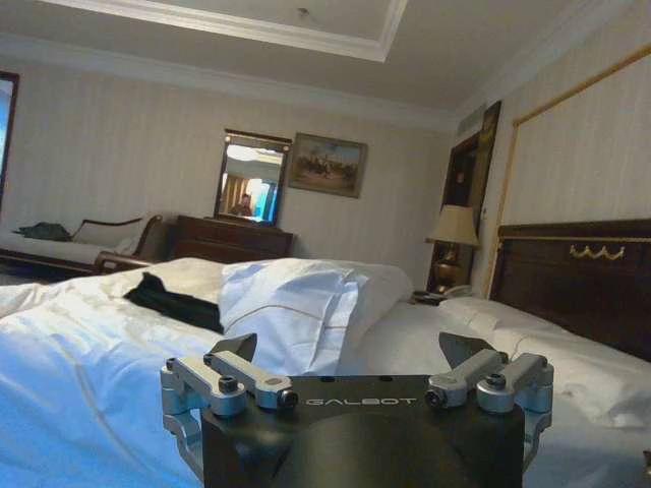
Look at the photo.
Query: depth of point (405, 85)
Use m.
Result: 3.90 metres
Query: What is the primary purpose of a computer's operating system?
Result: An operating system manages a computer's hardware and provides services for the programs that run on it.
Query: Camera-wise, point (414, 46) or point (233, 173), which is closer?
Result: point (414, 46)
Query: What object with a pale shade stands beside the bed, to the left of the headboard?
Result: A table lamp
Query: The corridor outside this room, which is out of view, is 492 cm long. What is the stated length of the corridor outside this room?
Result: 492 cm
Query: Can you tell me which is farther away, point (521, 180) or the point at (172, 302)?
Result: point (521, 180)
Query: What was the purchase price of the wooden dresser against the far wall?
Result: The purchase price of the dresser cannot be determined from the photo.
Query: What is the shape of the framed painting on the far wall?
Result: The framed painting is rectangular.
